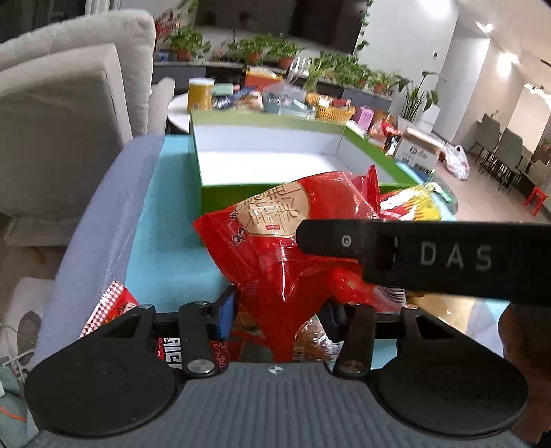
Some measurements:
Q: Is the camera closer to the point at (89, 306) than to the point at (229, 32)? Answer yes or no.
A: yes
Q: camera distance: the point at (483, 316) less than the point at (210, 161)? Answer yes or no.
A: yes
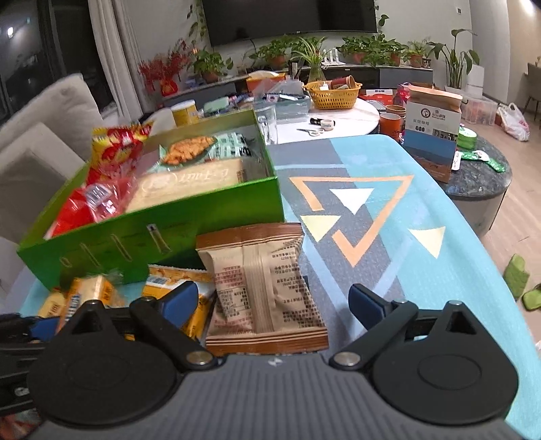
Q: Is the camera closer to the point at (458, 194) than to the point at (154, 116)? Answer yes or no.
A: yes
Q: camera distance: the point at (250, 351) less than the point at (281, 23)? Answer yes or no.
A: yes
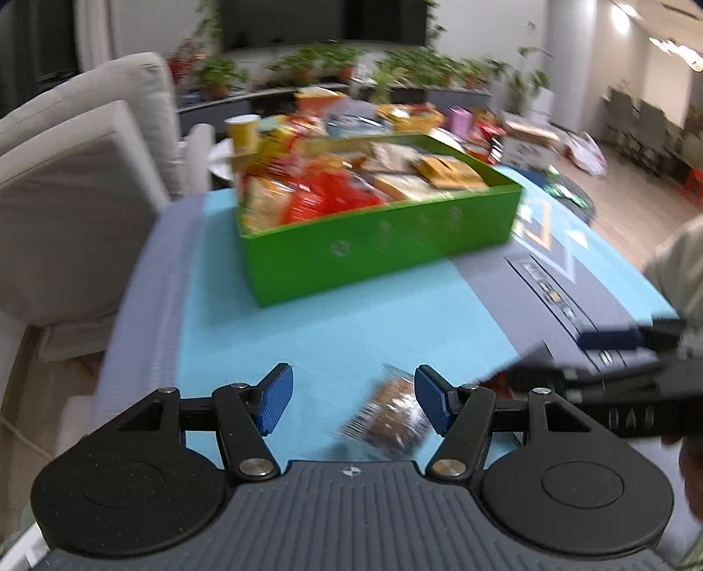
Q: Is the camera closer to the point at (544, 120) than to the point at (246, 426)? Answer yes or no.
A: no
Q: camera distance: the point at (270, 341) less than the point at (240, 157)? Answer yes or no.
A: yes
